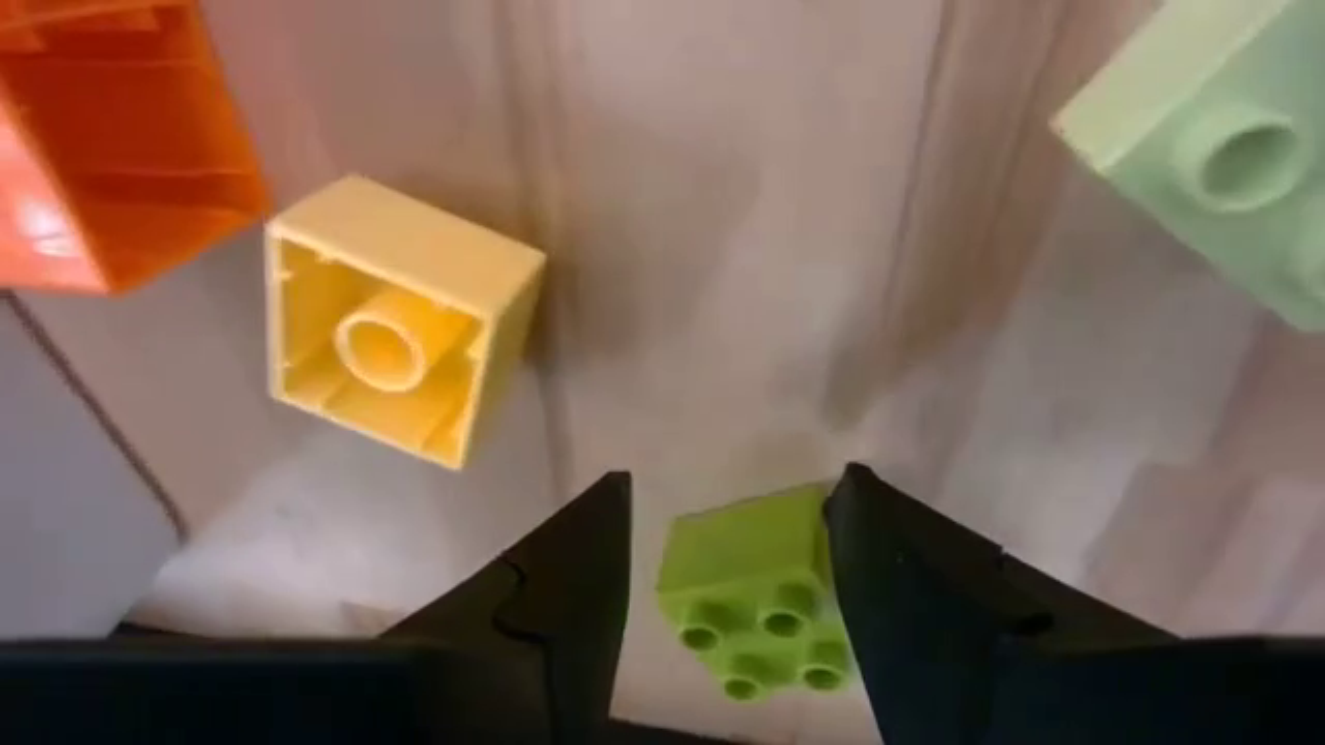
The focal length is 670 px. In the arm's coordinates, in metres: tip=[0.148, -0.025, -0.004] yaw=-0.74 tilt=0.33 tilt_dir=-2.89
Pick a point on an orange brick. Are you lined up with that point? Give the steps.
Orange brick: pixel (114, 135)
Spot straight below the gripper: (740, 436)
Error right in the picture ≈ -0.082 m
Error up in the picture ≈ 0.055 m
Picture right, in the arm's axes = (cos(yaw), sin(yaw)) = (cos(-0.74), sin(-0.74)) = (0.738, -0.674)
Picture up, in the arm's axes = (-sin(yaw), cos(yaw)) = (0.674, 0.738)
Move = error right × picture right + error up × picture up = -0.082 × (0.738, -0.674) + 0.055 × (0.674, 0.738) = (-0.023, 0.096) m
Goal = tip + move = (0.148, -0.025) + (-0.023, 0.096) = (0.125, 0.071) m
Length of the move = √((-0.023)² + 0.096²) = 0.099 m
Lined up (within 0.02 m)? 0.099 ≥ 0.02, so no
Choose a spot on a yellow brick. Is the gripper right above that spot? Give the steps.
Yellow brick: pixel (398, 321)
Spot straight below the gripper: (740, 436)
Error right in the picture ≈ -0.047 m
Error up in the picture ≈ 0.033 m
Picture right, in the arm's axes = (cos(yaw), sin(yaw)) = (cos(-0.74), sin(-0.74)) = (0.738, -0.674)
Picture up, in the arm's axes = (-sin(yaw), cos(yaw)) = (0.674, 0.738)
Move = error right × picture right + error up × picture up = -0.047 × (0.738, -0.674) + 0.033 × (0.674, 0.738) = (-0.012, 0.056) m
Goal = tip + move = (0.148, -0.025) + (-0.012, 0.056) = (0.136, 0.031) m
Length of the move = √((-0.012)² + 0.056²) = 0.057 m
Lined up (within 0.02 m)? 0.057 ≥ 0.02, so no
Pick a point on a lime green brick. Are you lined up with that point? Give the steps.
Lime green brick: pixel (756, 601)
Spot straight below the gripper: (740, 436)
Error right in the picture ≈ 0.006 m
Error up in the picture ≈ -0.019 m
Picture right, in the arm's axes = (cos(yaw), sin(yaw)) = (cos(-0.74), sin(-0.74)) = (0.738, -0.674)
Picture up, in the arm's axes = (-sin(yaw), cos(yaw)) = (0.674, 0.738)
Move = error right × picture right + error up × picture up = 0.006 × (0.738, -0.674) + (-0.019) × (0.674, 0.738) = (-0.008, -0.018) m
Goal = tip + move = (0.148, -0.025) + (-0.008, -0.018) = (0.140, -0.043) m
Length of the move = √((-0.008)² + (-0.018)²) = 0.01970 m
Lined up (within 0.02 m)? 0.01970 < 0.02, so yes
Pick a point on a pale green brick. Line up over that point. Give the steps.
Pale green brick: pixel (1222, 154)
Spot straight below the gripper: (740, 436)
Error right in the picture ≈ 0.044 m
Error up in the picture ≈ 0.060 m
Picture right, in the arm's axes = (cos(yaw), sin(yaw)) = (cos(-0.74), sin(-0.74)) = (0.738, -0.674)
Picture up, in the arm's axes = (-sin(yaw), cos(yaw)) = (0.674, 0.738)
Move = error right × picture right + error up × picture up = 0.044 × (0.738, -0.674) + 0.060 × (0.674, 0.738) = (0.073, 0.015) m
Goal = tip + move = (0.148, -0.025) + (0.073, 0.015) = (0.221, -0.010) m
Length of the move = √(0.073² + 0.015²) = 0.075 m
Already lined up (within 0.02 m)? 0.075 ≥ 0.02, so no
